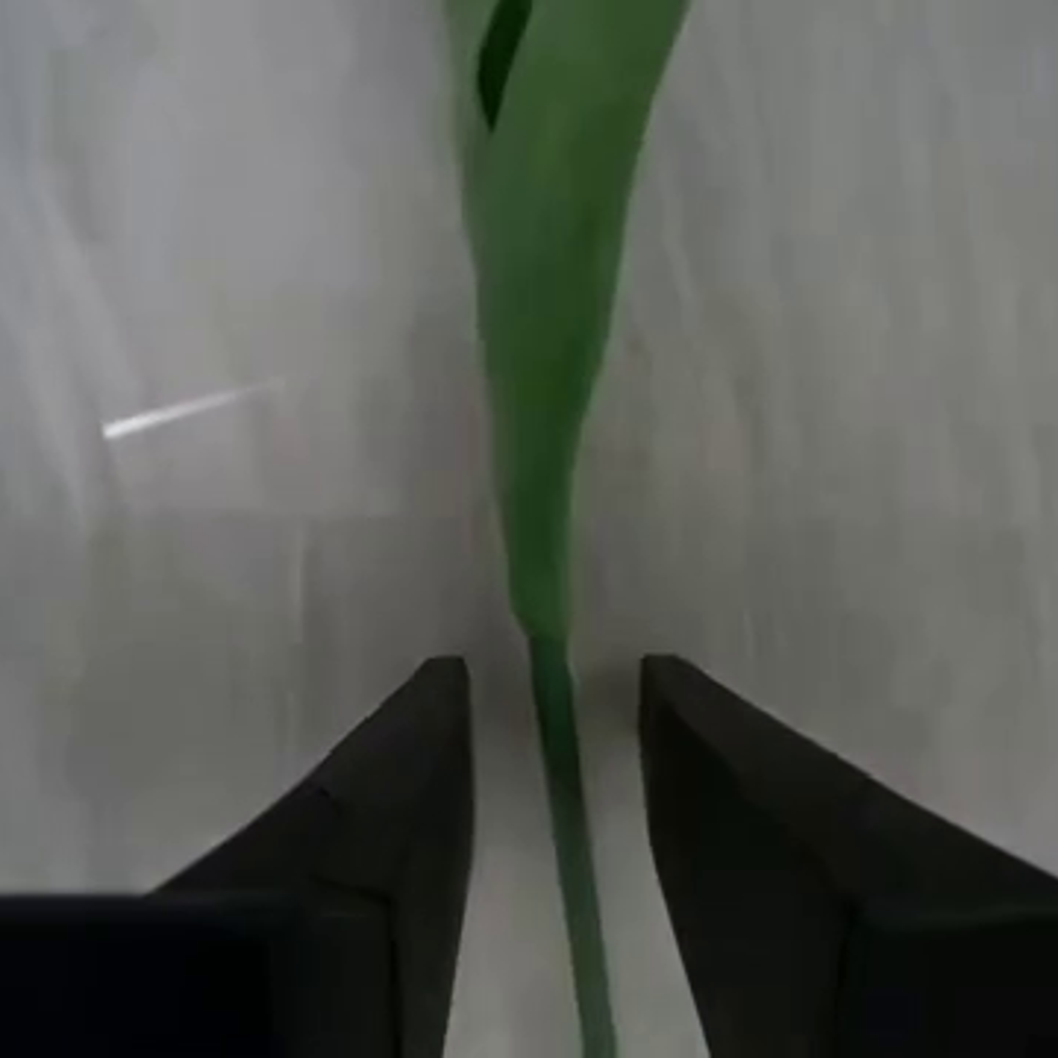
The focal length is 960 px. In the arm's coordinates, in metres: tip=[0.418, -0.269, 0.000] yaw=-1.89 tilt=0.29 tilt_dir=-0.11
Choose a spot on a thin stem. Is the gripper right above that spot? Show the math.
Thin stem: pixel (556, 794)
Spot straight below the gripper: (563, 697)
Offset right in the image ≈ 0.000 m
Offset up in the image ≈ -0.012 m
Image right, in the arm's axes = (cos(yaw), sin(yaw)) = (cos(-1.89), sin(-1.89)) = (-0.314, -0.949)
Image up, in the arm's axes = (-sin(yaw), cos(yaw)) = (0.949, -0.314)
Move = offset right × image right + offset up × image up = 0.000 × (-0.314, -0.949) + (-0.012) × (0.949, -0.314) = (-0.011, 0.004) m
New position = tip + move = (0.418, -0.269) + (-0.011, 0.004) = (0.407, -0.265) m
Length of the move = √((-0.011)² + 0.004²) = 0.012 m
Lined up (within 0.02 m)? 0.012 < 0.02, so yes
